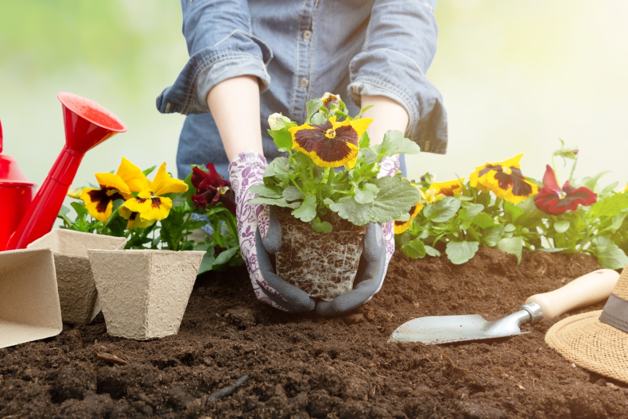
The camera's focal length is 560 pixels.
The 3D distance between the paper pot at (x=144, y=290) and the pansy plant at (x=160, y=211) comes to 8 in.
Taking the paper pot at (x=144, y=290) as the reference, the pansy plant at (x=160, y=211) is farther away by 7 in.
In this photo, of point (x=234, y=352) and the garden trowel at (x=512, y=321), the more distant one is the garden trowel at (x=512, y=321).
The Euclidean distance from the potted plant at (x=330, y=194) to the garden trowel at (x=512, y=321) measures 10 in.
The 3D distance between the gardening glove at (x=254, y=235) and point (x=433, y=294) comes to 11 in.
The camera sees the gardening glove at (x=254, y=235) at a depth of 26 in.
